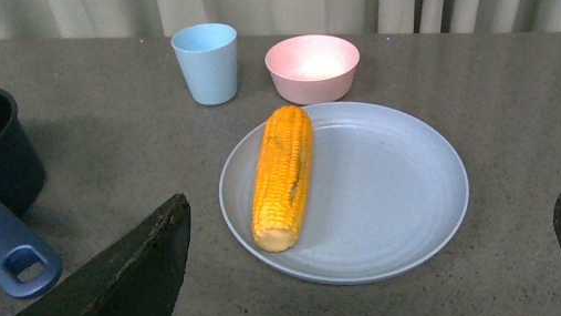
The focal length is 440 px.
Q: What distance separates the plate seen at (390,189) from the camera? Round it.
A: 42 centimetres
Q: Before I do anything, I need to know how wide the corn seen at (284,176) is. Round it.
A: 5 centimetres
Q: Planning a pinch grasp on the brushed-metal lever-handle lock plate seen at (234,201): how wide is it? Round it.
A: The camera can't see the brushed-metal lever-handle lock plate from here.
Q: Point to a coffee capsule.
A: I don't see any coffee capsule in this image.
